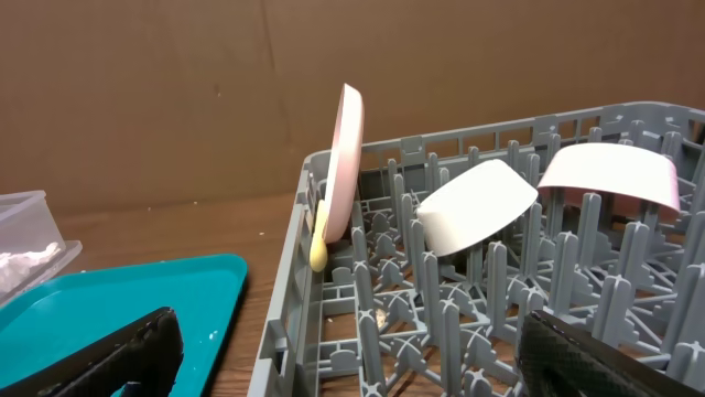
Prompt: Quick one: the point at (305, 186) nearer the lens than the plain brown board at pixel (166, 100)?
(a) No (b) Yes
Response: (b) Yes

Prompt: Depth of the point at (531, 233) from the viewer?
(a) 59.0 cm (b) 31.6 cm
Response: (b) 31.6 cm

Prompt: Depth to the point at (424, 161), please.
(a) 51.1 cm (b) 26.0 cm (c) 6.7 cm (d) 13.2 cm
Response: (a) 51.1 cm

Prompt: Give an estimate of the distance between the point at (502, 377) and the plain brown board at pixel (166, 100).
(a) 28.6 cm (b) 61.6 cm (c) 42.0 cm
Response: (b) 61.6 cm

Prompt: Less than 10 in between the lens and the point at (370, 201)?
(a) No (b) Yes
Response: (a) No

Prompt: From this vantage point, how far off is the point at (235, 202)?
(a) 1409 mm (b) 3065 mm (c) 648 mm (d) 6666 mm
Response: (c) 648 mm

